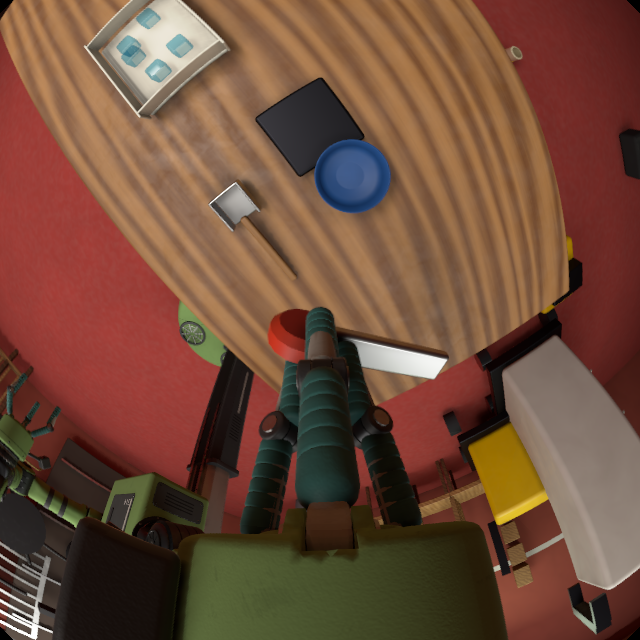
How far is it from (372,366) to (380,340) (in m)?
0.02

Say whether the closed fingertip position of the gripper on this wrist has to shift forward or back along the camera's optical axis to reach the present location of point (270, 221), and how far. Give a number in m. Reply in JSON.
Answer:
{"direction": "forward", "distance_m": 0.271}

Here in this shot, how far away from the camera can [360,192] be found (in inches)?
14.71

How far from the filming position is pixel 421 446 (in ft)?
7.45

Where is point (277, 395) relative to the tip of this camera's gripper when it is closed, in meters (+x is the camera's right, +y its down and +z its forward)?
(-0.291, 0.497, 1.624)

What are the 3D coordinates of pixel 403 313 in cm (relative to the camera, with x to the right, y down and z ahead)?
(16.4, -1.3, 50.6)

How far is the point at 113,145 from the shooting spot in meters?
0.30

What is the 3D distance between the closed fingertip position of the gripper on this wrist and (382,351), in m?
0.04

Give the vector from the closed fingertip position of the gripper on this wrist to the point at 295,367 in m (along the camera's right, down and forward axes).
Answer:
(-0.013, 0.006, -0.006)

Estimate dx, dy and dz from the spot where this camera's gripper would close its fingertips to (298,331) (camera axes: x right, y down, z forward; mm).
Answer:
(-12, -11, -3)

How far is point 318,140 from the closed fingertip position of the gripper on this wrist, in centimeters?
33.8

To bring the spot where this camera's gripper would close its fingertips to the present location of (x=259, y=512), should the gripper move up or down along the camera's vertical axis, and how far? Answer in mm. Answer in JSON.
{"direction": "down", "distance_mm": 49}

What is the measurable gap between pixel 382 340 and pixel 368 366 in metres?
0.02

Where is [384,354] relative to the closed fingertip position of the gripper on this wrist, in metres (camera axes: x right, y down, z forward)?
(0.036, 0.003, 0.018)

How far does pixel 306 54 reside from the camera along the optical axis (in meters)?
0.26

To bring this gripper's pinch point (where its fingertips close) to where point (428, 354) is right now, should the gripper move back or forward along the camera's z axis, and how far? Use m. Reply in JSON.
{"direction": "forward", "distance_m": 0.020}

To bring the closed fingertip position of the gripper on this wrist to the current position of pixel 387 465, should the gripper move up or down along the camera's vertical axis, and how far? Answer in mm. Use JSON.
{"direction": "down", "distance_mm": 36}

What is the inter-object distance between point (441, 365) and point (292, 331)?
0.10m

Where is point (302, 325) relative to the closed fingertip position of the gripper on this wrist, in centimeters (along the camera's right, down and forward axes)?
(-1.0, -1.4, 0.3)

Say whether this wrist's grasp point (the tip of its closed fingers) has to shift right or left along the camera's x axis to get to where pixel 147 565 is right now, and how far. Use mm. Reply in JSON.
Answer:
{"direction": "left", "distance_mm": 32}
